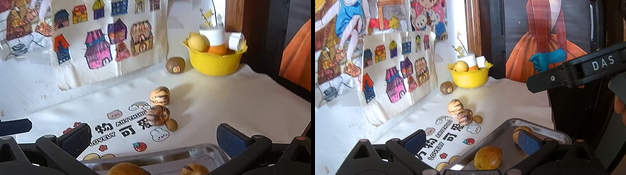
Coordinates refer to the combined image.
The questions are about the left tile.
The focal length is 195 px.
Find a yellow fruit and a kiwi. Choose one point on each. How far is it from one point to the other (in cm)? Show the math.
Yellow fruit: pixel (197, 42), depth ≈ 55.5 cm
Kiwi: pixel (175, 65), depth ≈ 62.9 cm
Difference across the image ≈ 8.6 cm
Depth difference = 62.9 − 55.5 = 7.4 cm
Straight-line distance = √(difference across the image² + depth difference²) = √(8.6² + 7.4²) = 11.3 cm
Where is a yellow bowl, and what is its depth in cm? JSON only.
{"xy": [214, 61], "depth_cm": 56.0}
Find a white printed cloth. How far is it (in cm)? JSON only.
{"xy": [216, 96], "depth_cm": 52.5}
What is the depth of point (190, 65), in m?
0.69
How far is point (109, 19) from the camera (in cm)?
50.9
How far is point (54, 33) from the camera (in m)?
0.44
